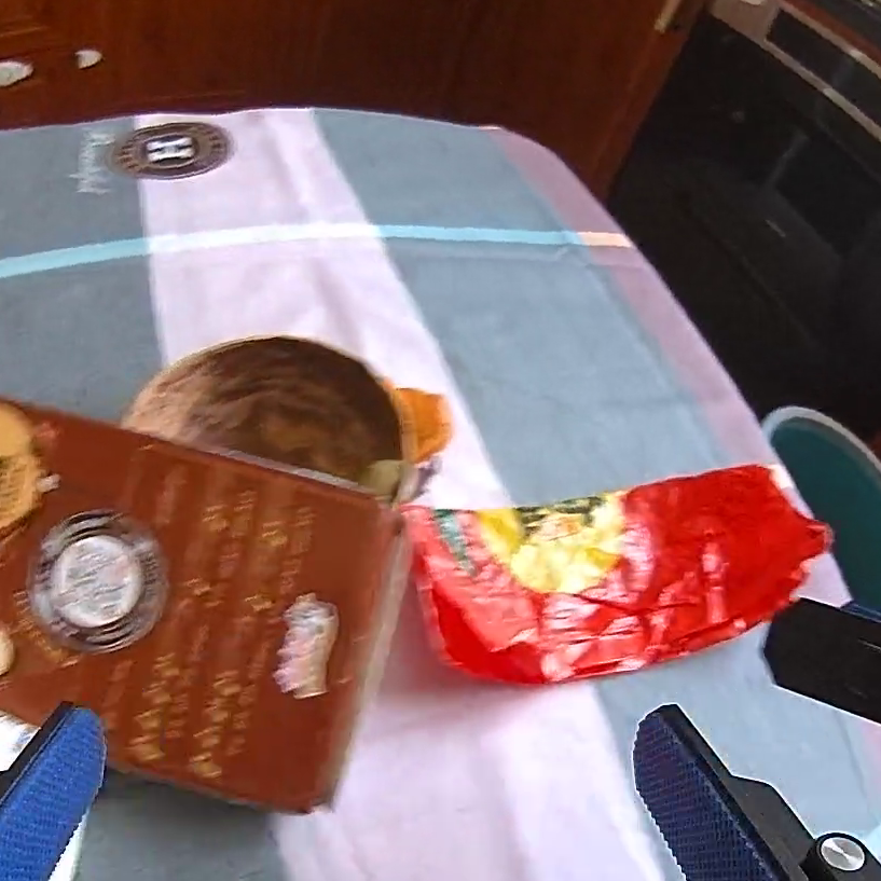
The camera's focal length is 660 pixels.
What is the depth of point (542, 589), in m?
0.26
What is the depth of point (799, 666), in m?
0.11
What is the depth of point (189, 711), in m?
0.19
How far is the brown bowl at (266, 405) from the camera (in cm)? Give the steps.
Real size ≈ 9.3 cm
Edges: (161, 372), (400, 427)
Size in pixels = √((400 − 161)² + (427 − 372)²) = 245 px
Distance = focal length × real size ÷ size in pixels = 660 × 9.3 ÷ 245 = 25.1 cm
